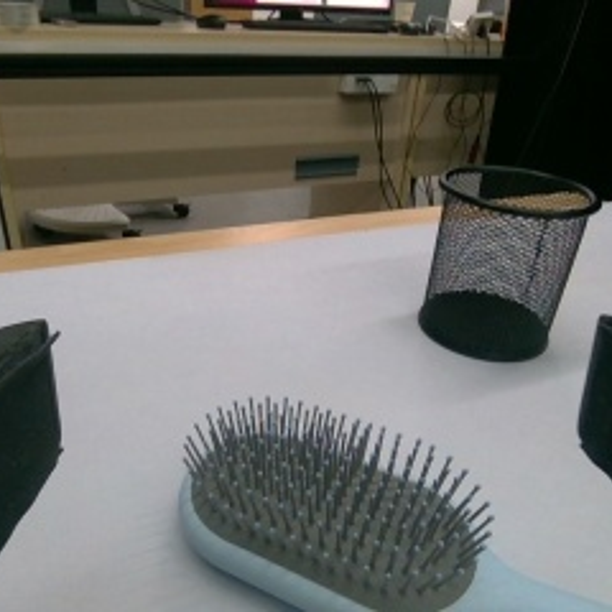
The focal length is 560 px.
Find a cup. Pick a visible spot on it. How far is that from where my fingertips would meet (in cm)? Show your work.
Where the fingertips would meet: at (308, 342), depth ≈ 11.4 cm
Cup: at (516, 212), depth ≈ 29.2 cm
Forward = object depth - fingertip depth = 29.2 - 11.4 = 17.8 cm
Right of the fingertips ≈ 12.5 cm
Down from the fingertips ≈ -5.7 cm
Straight-line distance = √(forward² + right² + down²) = √(17.8² + 12.5² + (-5.7)²) = 22.5 cm
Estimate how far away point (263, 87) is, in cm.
146.7
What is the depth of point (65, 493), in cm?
23.5
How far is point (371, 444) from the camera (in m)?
0.27
